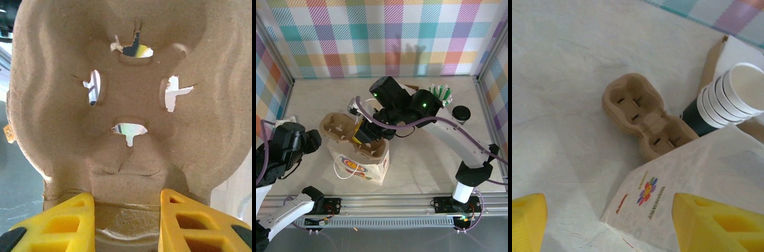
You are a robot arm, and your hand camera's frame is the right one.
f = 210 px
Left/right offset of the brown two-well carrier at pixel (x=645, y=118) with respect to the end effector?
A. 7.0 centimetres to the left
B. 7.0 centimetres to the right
B. 7.0 centimetres to the right
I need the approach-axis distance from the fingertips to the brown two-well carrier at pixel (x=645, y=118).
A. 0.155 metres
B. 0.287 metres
B. 0.287 metres
